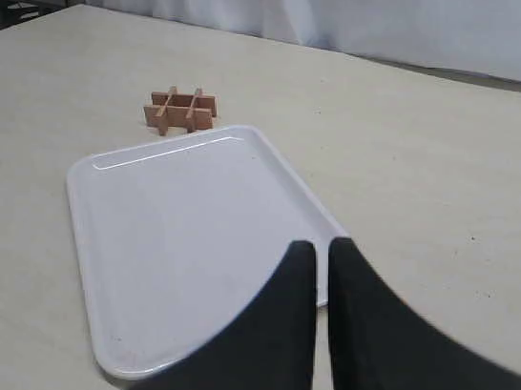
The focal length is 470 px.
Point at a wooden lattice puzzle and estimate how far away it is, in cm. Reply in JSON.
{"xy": [192, 112], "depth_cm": 52.9}
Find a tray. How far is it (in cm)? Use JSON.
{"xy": [185, 221], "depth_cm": 40.6}
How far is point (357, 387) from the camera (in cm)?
6.2
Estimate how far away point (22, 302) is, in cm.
33.2
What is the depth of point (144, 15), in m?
0.874
